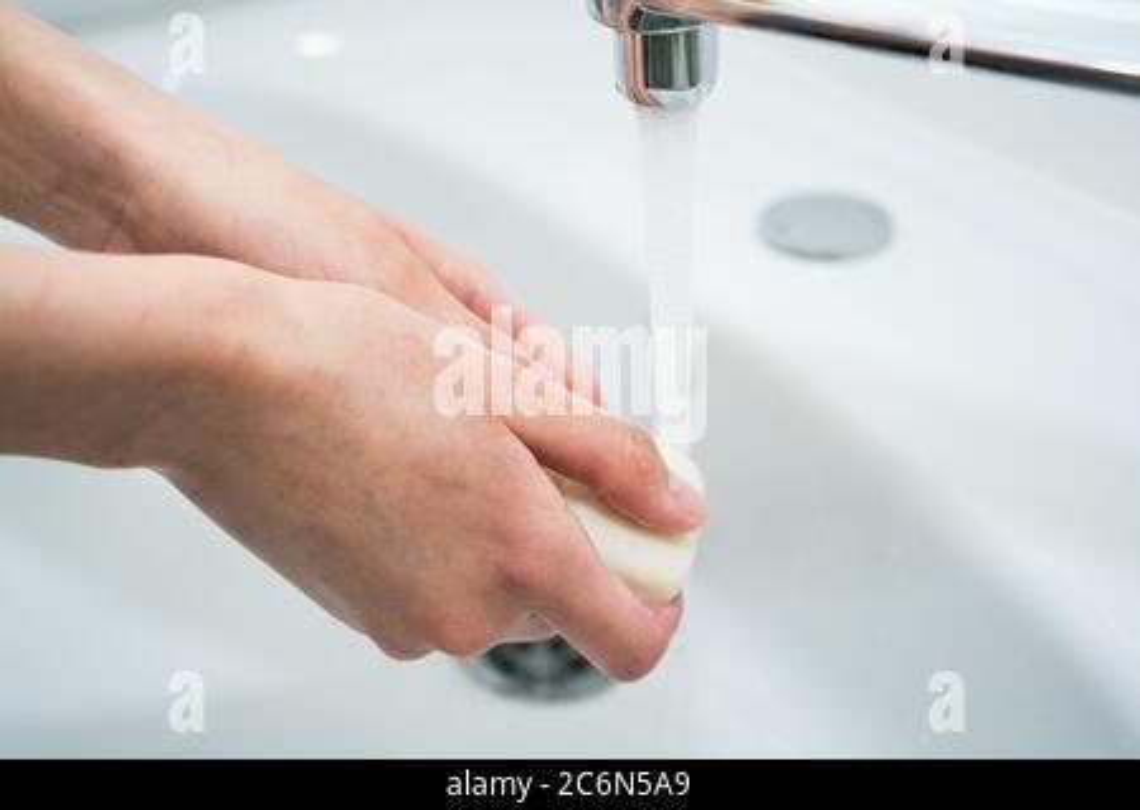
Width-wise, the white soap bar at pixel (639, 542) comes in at 4.7 cm.
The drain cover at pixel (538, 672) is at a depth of 78.8 cm.
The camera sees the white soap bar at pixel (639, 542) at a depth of 58.8 cm.
